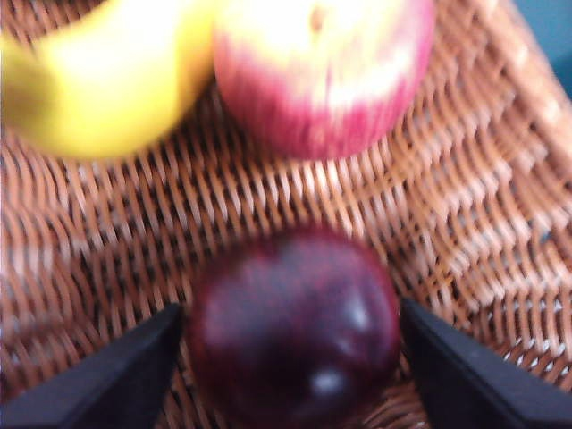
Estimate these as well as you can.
the wicker basket @ column 465, row 197 lateral side = right
hand-frame displacement to the red apple @ column 322, row 72 (cm; count right and up and forward as positive) = (+0.7, +6.9, +1.1)
the banana @ column 108, row 80 L/R = left
tool tip to the plum @ column 295, row 340 (cm) = 3.1
